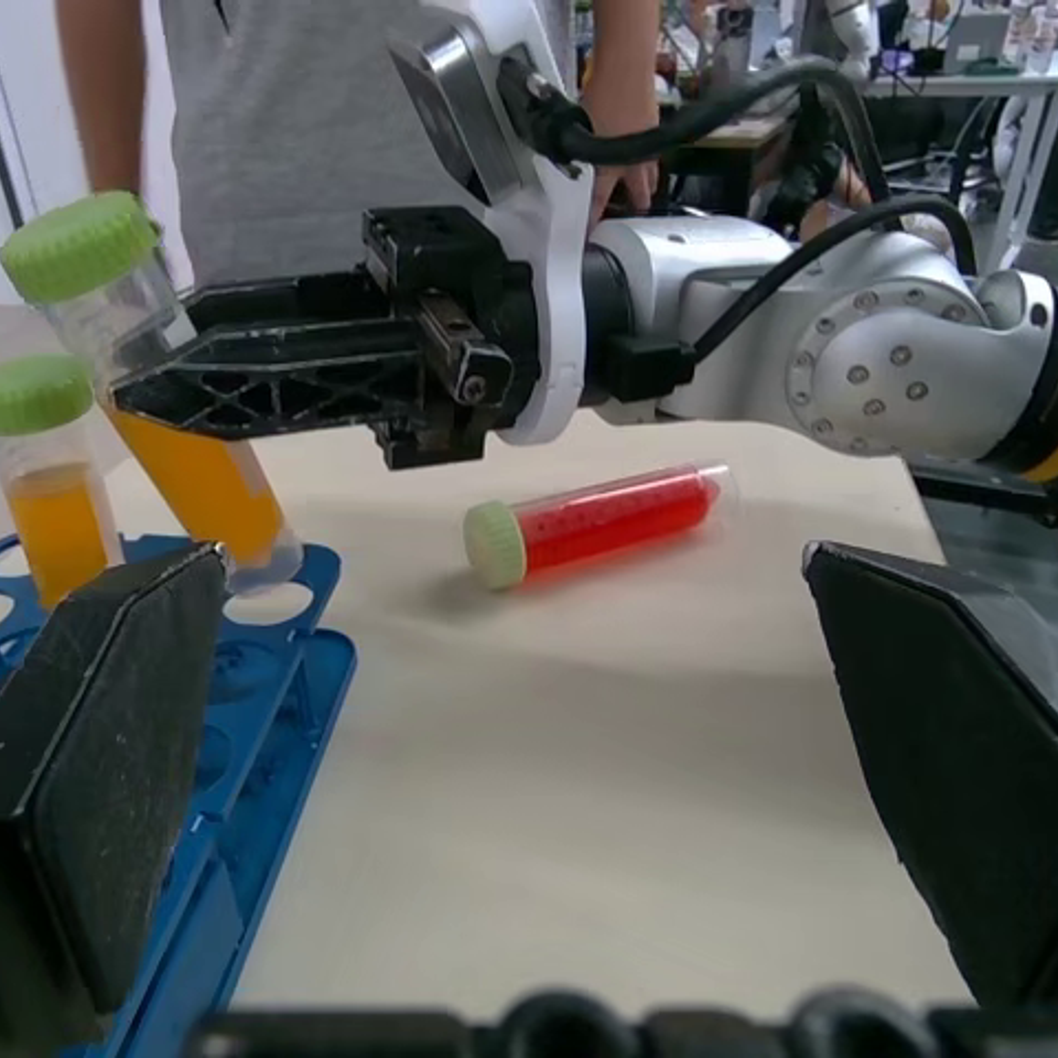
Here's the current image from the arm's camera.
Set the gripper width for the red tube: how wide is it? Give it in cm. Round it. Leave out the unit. 3
